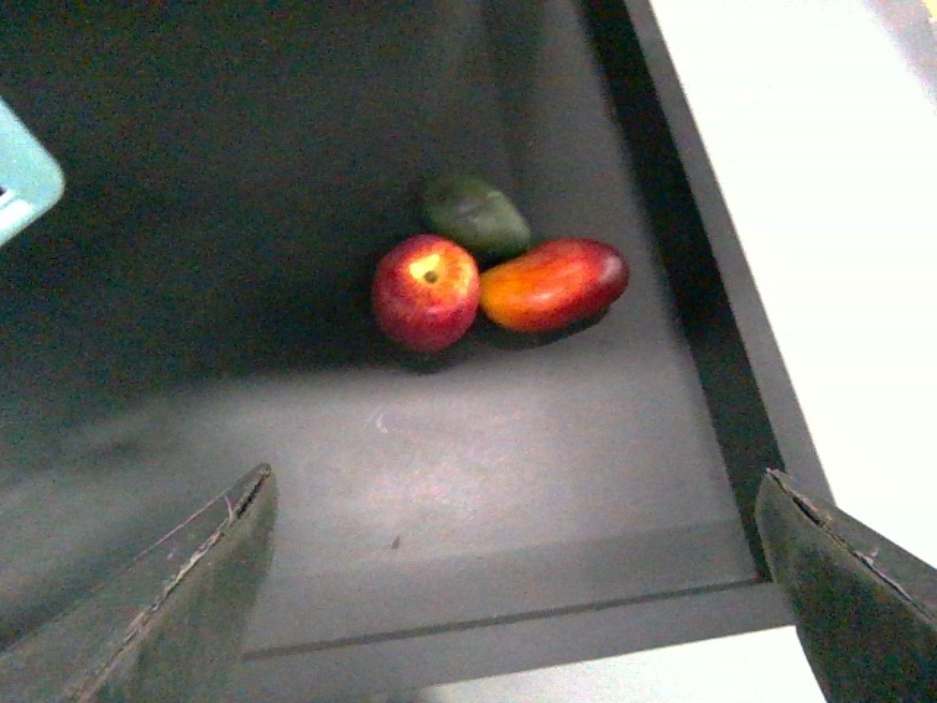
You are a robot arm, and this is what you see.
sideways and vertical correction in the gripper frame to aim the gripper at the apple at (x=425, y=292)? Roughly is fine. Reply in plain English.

To line the gripper up with the apple at (x=425, y=292) in its own frame, it should move 38 mm to the left and 89 mm down.

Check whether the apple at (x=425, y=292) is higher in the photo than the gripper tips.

Yes.

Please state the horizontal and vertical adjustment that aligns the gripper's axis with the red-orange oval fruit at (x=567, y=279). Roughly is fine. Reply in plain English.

To center the red-orange oval fruit at (x=567, y=279) on the tool axis, the gripper moves 63 mm to the right and 94 mm down.

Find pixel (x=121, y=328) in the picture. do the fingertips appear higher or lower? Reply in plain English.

In the picture, the fingertips appear lower than pixel (x=121, y=328).

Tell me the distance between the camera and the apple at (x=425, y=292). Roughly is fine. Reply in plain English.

It's roughly 395 mm from the lens.

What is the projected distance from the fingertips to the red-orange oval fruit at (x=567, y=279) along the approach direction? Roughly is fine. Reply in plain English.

323 mm ahead.

